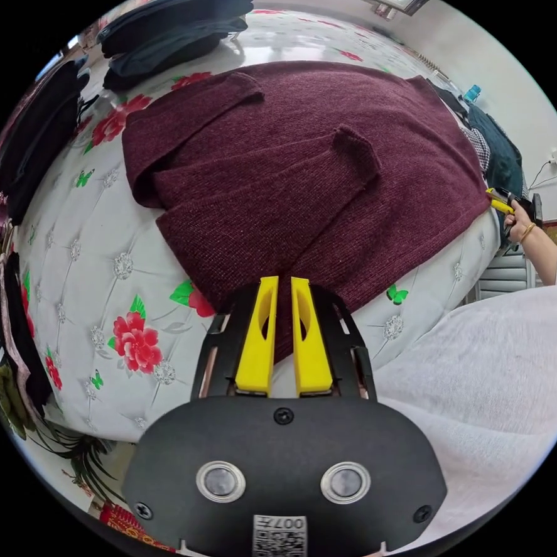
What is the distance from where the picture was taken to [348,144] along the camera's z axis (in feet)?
0.49

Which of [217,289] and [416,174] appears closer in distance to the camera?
[217,289]

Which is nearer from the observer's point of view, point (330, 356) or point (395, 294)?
point (330, 356)

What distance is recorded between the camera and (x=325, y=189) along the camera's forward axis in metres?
0.16

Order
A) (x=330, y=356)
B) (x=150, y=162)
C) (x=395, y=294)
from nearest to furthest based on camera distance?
(x=330, y=356)
(x=150, y=162)
(x=395, y=294)

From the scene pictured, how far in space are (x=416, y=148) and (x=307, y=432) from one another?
37.5 cm

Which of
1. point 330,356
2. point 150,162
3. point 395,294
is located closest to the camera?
point 330,356

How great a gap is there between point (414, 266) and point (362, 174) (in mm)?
126

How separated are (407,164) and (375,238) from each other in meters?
0.15

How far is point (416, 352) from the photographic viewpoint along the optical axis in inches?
7.01

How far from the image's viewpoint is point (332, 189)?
162 mm

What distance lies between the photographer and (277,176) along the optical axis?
0.16 meters

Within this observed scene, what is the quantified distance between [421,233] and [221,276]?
24.6 centimetres

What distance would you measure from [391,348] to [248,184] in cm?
24.5

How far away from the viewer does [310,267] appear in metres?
0.17

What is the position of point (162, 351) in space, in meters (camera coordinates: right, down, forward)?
(-0.126, 0.078, 0.157)

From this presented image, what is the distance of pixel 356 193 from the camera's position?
16.9 cm

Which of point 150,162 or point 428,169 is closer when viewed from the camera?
point 150,162

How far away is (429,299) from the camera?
190 millimetres

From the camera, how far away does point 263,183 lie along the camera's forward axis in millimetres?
155

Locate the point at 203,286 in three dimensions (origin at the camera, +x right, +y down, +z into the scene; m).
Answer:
(-0.065, 0.007, 0.145)

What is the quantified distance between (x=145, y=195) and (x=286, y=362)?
228 mm

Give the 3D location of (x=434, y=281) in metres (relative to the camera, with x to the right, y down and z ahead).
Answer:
(0.222, 0.004, 0.192)
